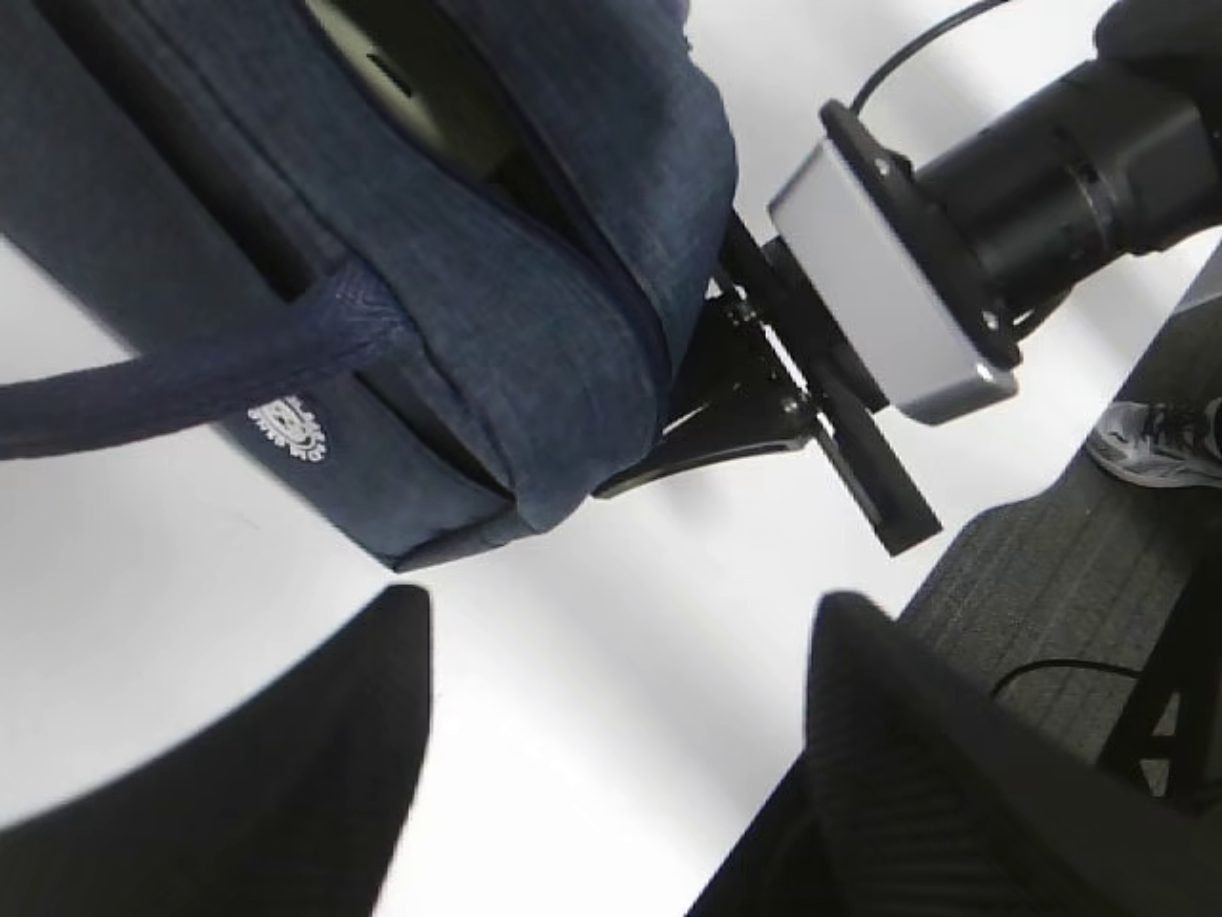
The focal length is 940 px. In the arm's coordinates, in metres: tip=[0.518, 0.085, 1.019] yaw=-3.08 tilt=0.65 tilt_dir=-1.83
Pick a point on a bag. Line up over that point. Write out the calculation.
Bag: pixel (478, 230)
Where the gripper would land: (457, 662)
Gap right in the picture ~ -0.018 m (measured in the arm's xy plane; from this camera angle, the point appears right of the landing spot)
Gap up in the picture ~ 0.083 m
Picture right, in the arm's axes = (cos(yaw), sin(yaw)) = (cos(-3.08), sin(-3.08)) = (-0.998, -0.062)
Picture up, in the arm's axes = (-sin(yaw), cos(yaw)) = (0.062, -0.998)
Move = gap right * picture right + gap up * picture up = -0.018 * (-0.998, -0.062) + 0.083 * (0.062, -0.998) = (0.023, -0.082) m
Goal = tip + move = (0.518, 0.085) + (0.023, -0.082) = (0.541, 0.003) m
Length of the move = sqrt(0.023**2 + (-0.082)**2) = 0.085 m
Lined up to begin with (within 0.02 m)? 0.085 >= 0.02, so no
